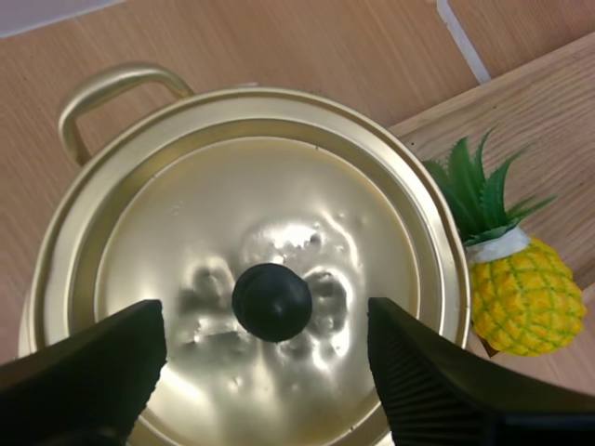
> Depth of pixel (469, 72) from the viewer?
around 271 mm
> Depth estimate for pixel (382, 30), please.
around 260 mm
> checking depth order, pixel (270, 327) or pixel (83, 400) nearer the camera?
pixel (83, 400)
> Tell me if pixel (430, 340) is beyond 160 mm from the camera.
no
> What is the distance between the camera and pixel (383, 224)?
around 159 mm
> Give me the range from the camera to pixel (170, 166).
around 144 mm
